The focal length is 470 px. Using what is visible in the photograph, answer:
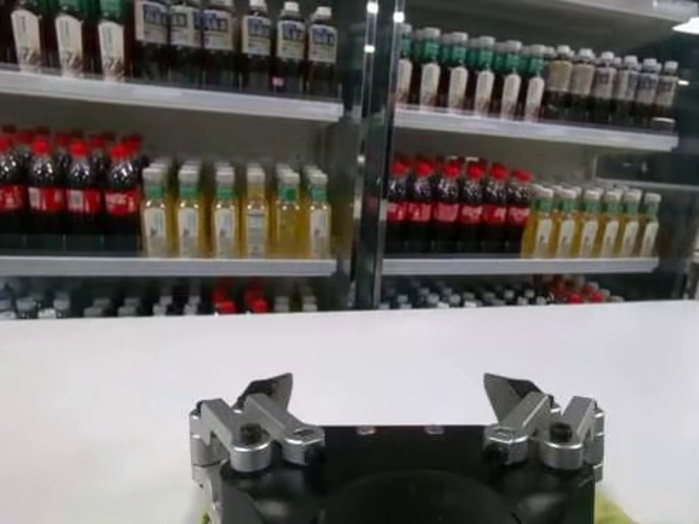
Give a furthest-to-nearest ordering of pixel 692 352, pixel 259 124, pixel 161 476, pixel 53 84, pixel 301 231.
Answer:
pixel 259 124, pixel 301 231, pixel 53 84, pixel 692 352, pixel 161 476

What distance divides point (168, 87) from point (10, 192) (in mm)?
371

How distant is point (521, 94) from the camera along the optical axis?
3.934ft

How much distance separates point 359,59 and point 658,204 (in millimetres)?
996

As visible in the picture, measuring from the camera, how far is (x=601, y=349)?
569 mm

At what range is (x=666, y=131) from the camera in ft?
4.295

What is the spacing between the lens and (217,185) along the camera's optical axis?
1.045 meters

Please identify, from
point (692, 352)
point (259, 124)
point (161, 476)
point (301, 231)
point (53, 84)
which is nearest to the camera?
point (161, 476)

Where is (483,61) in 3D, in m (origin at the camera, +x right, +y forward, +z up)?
(0.331, 1.143, 0.493)

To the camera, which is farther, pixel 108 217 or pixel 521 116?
pixel 521 116

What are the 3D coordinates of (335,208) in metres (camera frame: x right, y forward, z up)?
(-0.033, 1.116, 0.126)

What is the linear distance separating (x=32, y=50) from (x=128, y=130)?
1.074 ft

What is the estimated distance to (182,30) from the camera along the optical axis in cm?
95.5

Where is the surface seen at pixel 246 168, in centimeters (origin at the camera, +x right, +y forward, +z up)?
(-24.2, 112.1, 22.1)

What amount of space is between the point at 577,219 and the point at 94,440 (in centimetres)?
127.1

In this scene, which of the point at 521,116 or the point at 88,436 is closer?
the point at 88,436

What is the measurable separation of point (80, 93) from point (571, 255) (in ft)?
4.137

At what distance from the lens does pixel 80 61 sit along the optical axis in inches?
36.47

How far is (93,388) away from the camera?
1.376 feet

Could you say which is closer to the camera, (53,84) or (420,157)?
(53,84)

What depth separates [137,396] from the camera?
41.2cm

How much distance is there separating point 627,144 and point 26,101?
5.068 ft

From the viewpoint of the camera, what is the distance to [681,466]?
36.5cm
